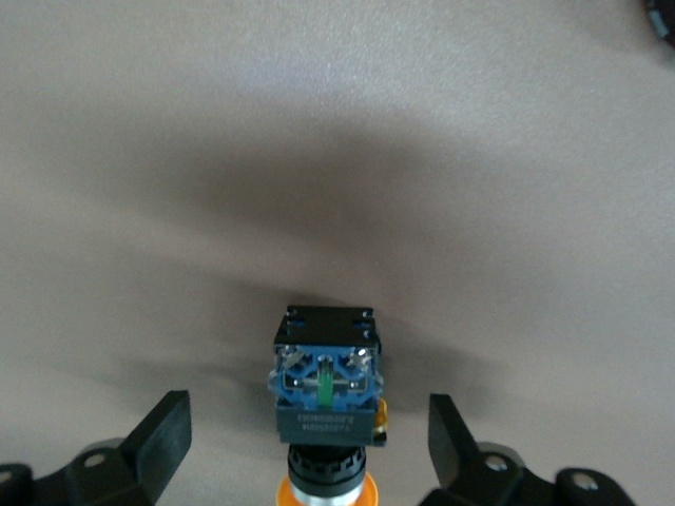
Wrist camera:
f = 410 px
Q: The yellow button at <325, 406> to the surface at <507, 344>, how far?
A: Roughly 2.9 in in a straight line.
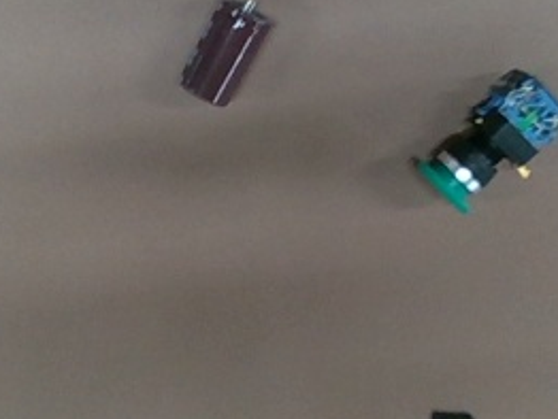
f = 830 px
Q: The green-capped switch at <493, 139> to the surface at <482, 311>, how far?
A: Roughly 4.6 in in a straight line.
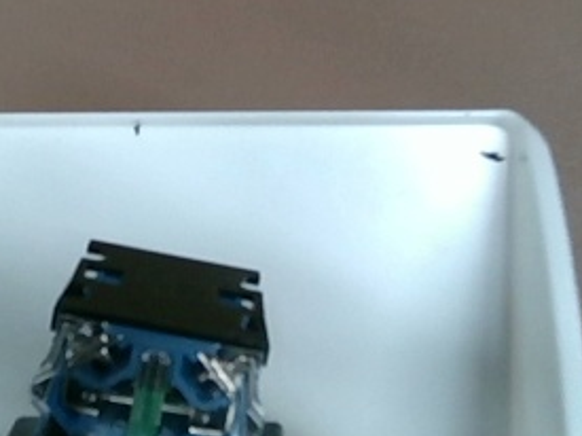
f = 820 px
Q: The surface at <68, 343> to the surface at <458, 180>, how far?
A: Roughly 4.2 in in a straight line.
